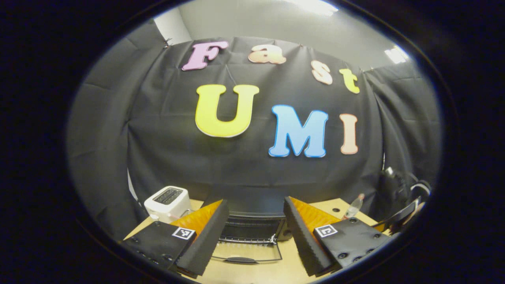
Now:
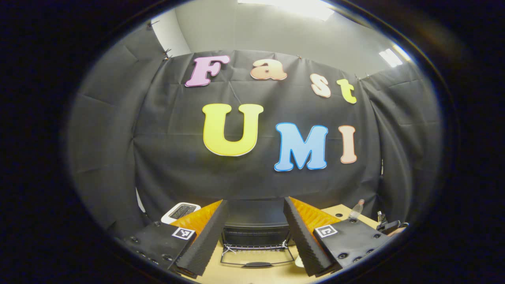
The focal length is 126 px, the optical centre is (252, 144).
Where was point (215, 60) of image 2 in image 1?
[213, 46]
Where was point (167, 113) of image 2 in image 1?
[162, 96]
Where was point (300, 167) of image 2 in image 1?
[296, 153]
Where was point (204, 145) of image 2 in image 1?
[196, 125]
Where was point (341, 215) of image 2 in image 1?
[338, 210]
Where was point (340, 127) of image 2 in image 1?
[341, 116]
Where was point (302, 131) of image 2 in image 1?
[300, 115]
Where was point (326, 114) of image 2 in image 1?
[327, 101]
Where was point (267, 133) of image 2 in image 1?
[263, 115]
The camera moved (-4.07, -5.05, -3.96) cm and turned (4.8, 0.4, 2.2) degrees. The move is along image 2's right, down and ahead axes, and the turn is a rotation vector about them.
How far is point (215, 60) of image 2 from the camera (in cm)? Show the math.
In image 1: (213, 46)
Lens distortion: too large to triangulate
Depth by eye ≈ 72.2 cm
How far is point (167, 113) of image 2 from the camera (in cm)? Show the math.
In image 1: (162, 96)
Lens distortion: too large to triangulate
Depth by eye ≈ 66.5 cm
